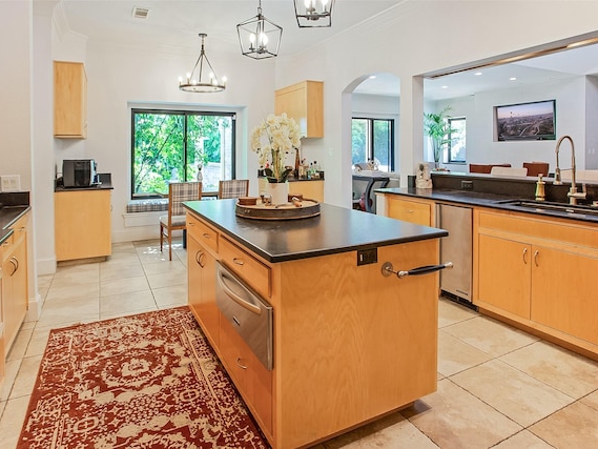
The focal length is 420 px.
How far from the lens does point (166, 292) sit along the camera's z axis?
402cm

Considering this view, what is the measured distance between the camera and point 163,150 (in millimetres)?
6943

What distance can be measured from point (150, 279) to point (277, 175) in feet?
8.52

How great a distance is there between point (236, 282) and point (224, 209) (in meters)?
0.99

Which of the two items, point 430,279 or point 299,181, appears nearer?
point 430,279

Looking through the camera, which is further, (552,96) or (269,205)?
(552,96)

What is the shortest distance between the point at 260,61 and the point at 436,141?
6354 mm

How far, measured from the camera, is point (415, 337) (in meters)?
2.01

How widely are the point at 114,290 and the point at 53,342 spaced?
119 cm

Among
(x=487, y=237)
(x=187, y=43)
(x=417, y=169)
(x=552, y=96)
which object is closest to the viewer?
(x=487, y=237)

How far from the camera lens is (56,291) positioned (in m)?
4.05

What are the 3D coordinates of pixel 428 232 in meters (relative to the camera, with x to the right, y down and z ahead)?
(0.62, 0.04, 2.02)

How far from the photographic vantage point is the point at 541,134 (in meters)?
8.96

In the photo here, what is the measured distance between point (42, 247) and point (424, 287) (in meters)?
4.33

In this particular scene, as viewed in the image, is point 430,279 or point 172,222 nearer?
point 430,279

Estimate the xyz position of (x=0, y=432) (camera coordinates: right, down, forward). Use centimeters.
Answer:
(-139, 97, 192)

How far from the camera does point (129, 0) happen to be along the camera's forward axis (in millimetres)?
4552

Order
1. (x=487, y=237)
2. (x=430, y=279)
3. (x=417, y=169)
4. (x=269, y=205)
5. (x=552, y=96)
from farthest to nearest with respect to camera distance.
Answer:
(x=552, y=96)
(x=417, y=169)
(x=487, y=237)
(x=269, y=205)
(x=430, y=279)

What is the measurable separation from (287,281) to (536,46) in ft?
10.1

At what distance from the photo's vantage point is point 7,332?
97.5 inches

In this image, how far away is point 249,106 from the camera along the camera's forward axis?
23.3 feet

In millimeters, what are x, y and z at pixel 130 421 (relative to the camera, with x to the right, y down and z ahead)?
(-820, 958, 2028)

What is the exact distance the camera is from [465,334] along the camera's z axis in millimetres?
3031
